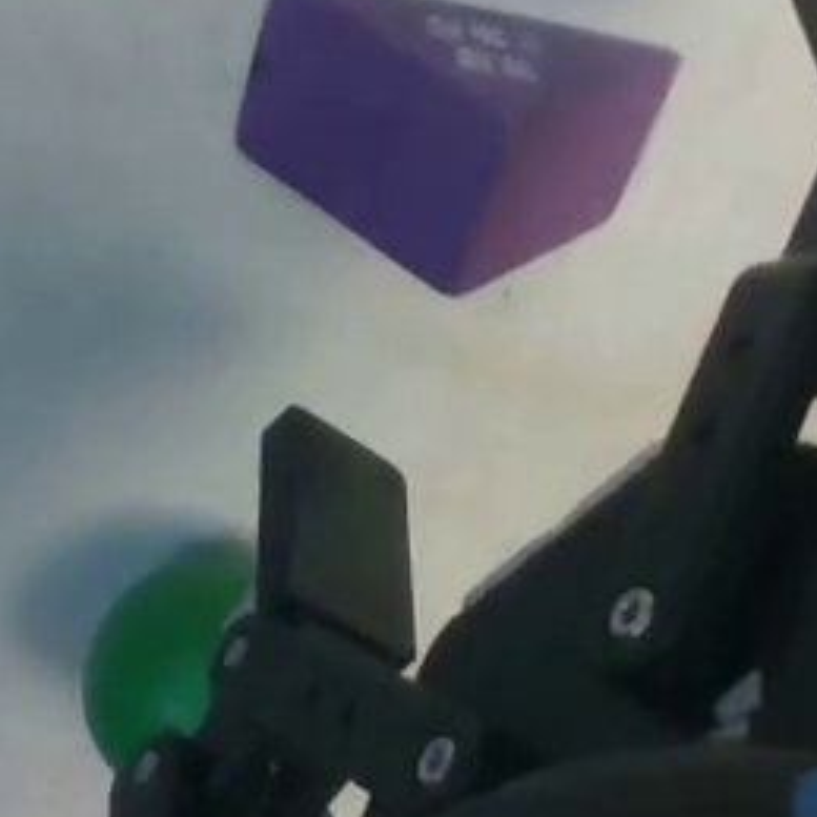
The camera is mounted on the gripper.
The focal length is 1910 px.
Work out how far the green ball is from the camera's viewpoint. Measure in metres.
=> Around 0.304 metres
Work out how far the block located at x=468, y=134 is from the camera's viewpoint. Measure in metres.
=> Around 0.245 metres
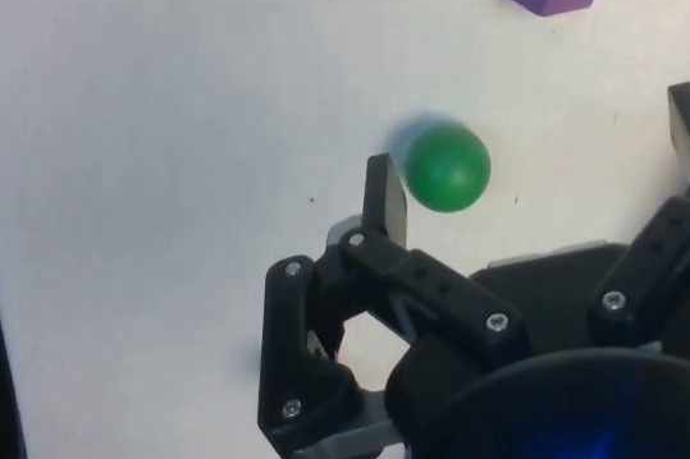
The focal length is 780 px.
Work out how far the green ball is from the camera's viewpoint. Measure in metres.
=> Around 0.375 metres
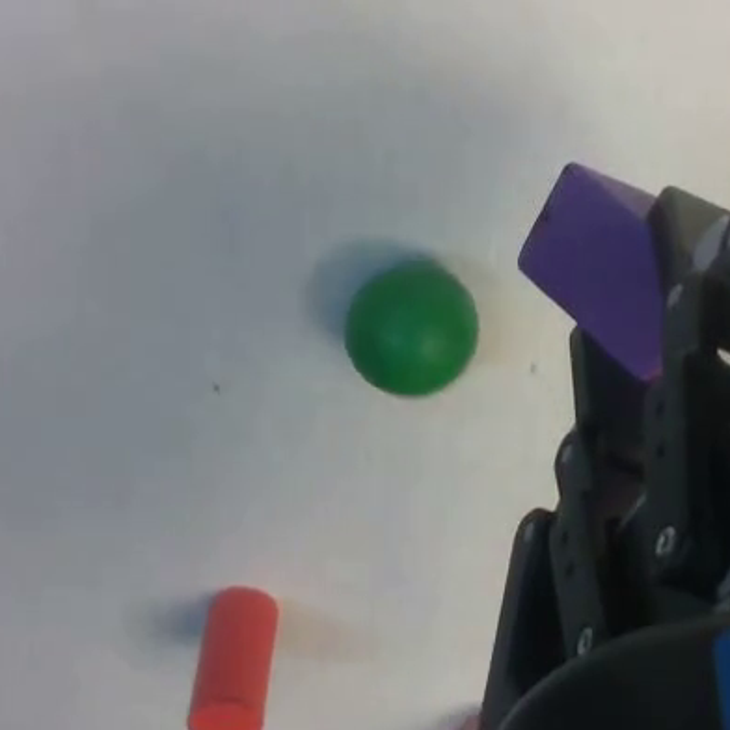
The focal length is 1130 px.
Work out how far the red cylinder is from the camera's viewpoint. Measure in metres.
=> Around 0.463 metres
